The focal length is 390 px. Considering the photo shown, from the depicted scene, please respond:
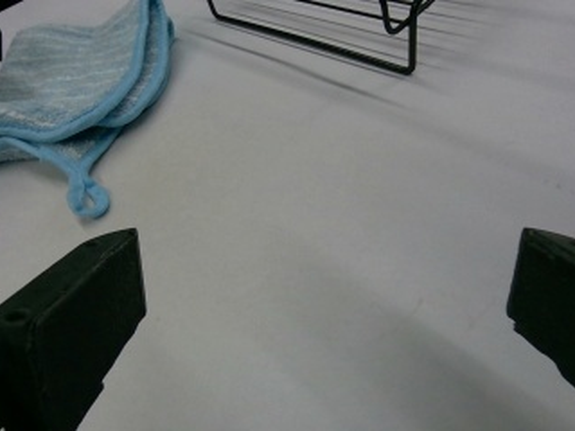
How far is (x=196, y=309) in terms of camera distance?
0.544ft

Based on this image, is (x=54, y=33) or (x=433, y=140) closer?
(x=433, y=140)

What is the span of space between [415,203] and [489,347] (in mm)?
67

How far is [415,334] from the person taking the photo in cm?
13.9

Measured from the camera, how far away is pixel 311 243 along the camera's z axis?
0.174m

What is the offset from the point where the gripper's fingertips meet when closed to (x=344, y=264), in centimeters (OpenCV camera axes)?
(1.5, 1.4, 5.1)

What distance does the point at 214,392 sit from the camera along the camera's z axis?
0.143m

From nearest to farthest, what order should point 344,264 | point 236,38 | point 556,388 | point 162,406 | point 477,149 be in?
point 556,388
point 162,406
point 344,264
point 477,149
point 236,38

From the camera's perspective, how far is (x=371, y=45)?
261 mm

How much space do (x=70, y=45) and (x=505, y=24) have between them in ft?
1.048

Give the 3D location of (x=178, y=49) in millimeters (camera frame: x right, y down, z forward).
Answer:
(-89, -137, 320)

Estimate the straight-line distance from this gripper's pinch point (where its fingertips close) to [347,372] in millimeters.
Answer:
56

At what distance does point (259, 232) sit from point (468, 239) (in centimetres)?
9.0

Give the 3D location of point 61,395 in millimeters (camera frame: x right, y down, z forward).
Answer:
(-36, 28, 61)

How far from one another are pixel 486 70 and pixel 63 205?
25.6 centimetres

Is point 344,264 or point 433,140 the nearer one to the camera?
point 344,264

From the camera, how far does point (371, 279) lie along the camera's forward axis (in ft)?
0.514

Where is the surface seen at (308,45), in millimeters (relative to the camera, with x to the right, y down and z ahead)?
(15, -122, 279)

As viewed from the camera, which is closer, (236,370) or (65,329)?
(65,329)

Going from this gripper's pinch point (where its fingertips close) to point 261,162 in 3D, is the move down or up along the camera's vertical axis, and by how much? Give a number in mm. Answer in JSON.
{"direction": "up", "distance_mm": 35}

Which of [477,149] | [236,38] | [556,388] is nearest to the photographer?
[556,388]

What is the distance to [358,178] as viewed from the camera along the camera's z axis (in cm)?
19.1

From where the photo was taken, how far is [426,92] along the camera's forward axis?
0.721ft

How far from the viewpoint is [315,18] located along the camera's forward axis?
0.989 feet

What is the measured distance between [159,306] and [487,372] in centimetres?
13.0

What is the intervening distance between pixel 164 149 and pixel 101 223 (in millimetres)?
59

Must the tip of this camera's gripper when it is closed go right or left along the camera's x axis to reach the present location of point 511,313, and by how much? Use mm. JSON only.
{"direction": "right", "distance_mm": 43}
